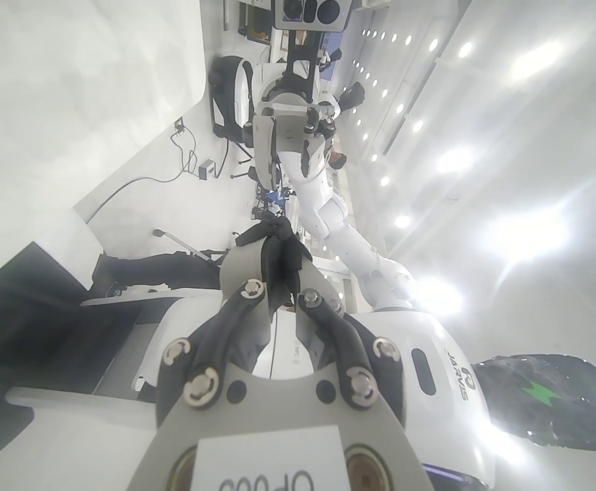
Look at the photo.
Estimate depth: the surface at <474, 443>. Roughly 0.30 meters from the viewpoint.
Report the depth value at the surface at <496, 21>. Estimated at 3.45 meters.
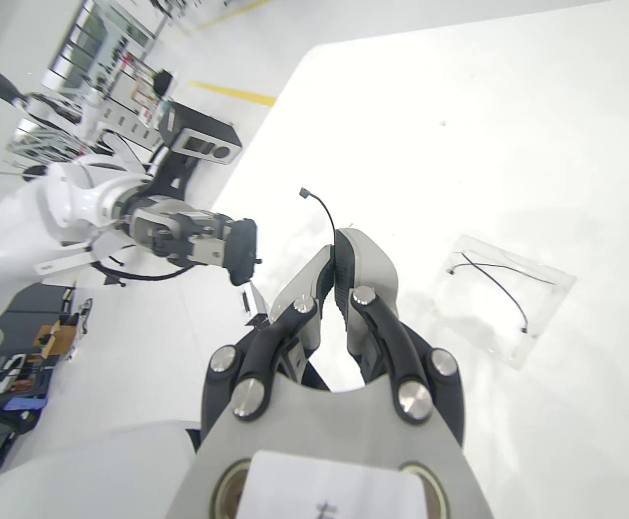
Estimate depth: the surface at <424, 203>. Roughly 0.31 meters from the viewpoint.
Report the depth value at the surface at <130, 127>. Estimated at 2.36 meters.
